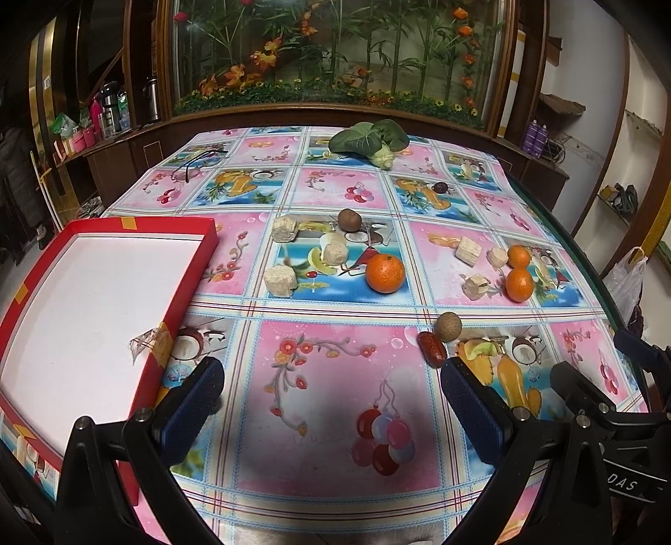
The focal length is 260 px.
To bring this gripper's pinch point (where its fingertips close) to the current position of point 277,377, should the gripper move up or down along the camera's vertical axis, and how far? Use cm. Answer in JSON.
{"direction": "down", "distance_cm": 2.8}

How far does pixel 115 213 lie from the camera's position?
0.277 meters

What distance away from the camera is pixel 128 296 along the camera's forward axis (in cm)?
18.4

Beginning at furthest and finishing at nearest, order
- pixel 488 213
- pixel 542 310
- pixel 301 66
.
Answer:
pixel 301 66 > pixel 488 213 > pixel 542 310

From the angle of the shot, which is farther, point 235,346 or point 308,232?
point 308,232

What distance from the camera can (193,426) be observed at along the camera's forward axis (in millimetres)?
72

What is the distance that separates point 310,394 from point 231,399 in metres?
0.052

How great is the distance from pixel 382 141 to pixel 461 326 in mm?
357

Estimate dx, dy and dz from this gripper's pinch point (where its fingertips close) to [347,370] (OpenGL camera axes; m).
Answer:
(0.011, -0.024, -0.040)

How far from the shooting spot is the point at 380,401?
15.5cm

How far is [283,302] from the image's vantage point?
206 millimetres

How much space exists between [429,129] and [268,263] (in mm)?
1245

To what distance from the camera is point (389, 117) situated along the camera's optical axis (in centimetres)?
104.1

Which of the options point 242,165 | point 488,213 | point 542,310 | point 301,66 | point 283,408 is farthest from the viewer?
point 301,66

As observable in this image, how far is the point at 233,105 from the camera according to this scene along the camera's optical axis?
3.300 feet

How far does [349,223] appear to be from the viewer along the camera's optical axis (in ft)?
0.861

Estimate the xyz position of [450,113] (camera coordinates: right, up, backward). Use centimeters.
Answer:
(62.6, 90.4, -105.0)

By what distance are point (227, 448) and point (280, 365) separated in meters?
0.069

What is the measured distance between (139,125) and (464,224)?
5.450ft

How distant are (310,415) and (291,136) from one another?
51.9cm

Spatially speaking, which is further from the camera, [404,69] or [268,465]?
[404,69]

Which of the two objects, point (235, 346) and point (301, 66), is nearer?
point (235, 346)

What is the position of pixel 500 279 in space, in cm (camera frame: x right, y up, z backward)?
(18.8, 0.5, -24.6)

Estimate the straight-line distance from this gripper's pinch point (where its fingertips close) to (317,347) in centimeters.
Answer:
5.2

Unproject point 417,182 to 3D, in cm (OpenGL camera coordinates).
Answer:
(14.1, 16.8, -39.3)

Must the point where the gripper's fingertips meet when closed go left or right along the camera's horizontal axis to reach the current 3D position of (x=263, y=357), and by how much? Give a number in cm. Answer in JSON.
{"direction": "left", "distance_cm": 4.8}

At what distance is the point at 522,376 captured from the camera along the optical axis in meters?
0.165
